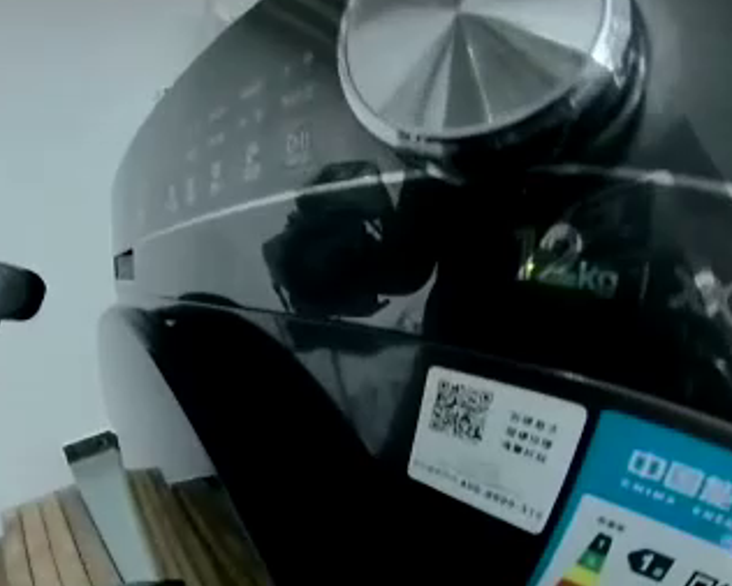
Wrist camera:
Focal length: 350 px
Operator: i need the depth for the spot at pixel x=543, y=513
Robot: 6.9 centimetres.
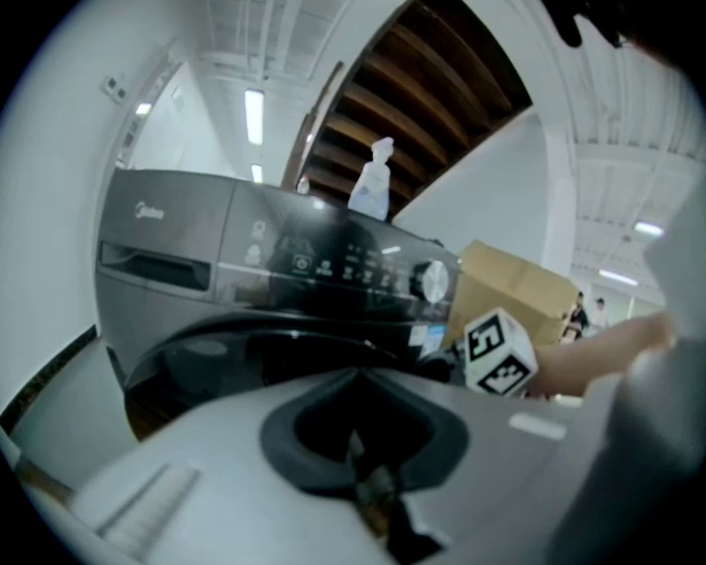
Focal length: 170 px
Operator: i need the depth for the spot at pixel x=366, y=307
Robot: 22.1 centimetres.
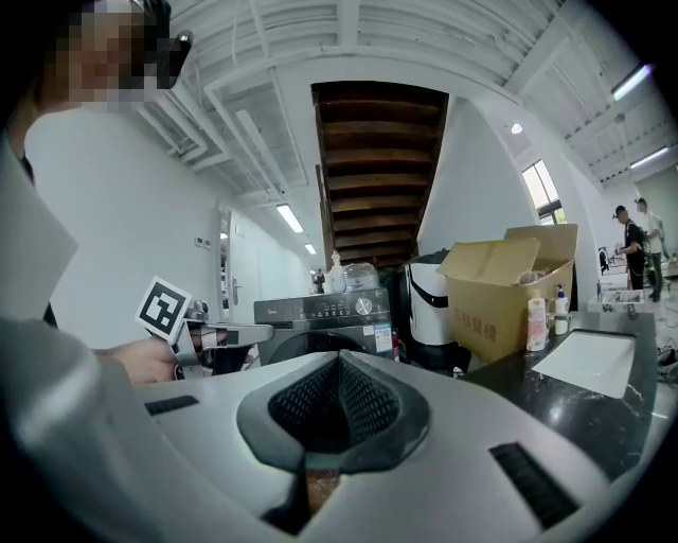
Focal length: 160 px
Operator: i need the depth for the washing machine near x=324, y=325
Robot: 60.1 centimetres.
